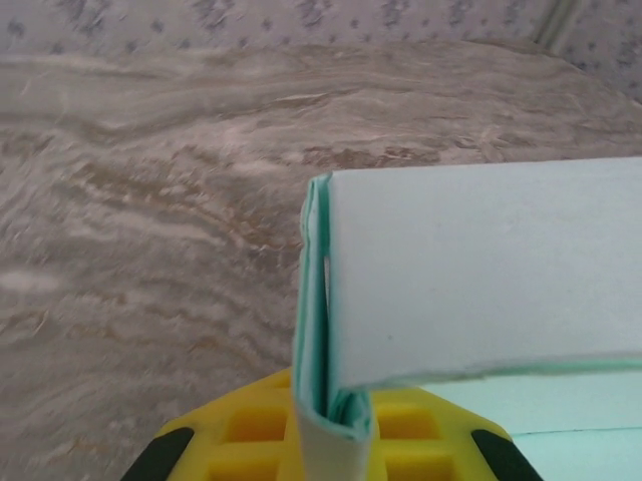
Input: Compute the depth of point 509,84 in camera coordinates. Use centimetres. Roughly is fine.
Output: 48 centimetres
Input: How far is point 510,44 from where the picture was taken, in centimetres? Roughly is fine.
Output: 58 centimetres
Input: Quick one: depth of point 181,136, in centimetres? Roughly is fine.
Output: 30 centimetres
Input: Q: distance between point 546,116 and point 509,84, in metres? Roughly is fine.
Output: 0.07 metres
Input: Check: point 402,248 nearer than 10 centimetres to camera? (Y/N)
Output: Y
